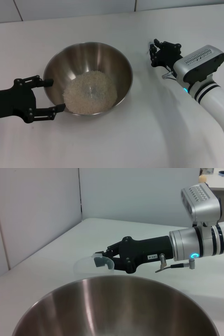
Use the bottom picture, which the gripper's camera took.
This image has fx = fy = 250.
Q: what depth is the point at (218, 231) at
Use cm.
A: 40.8
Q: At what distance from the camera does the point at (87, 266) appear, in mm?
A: 581
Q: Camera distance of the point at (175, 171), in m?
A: 0.783
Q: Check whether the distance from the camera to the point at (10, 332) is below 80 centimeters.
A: Yes.
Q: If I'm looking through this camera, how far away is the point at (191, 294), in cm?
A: 47.9
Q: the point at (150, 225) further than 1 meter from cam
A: No.
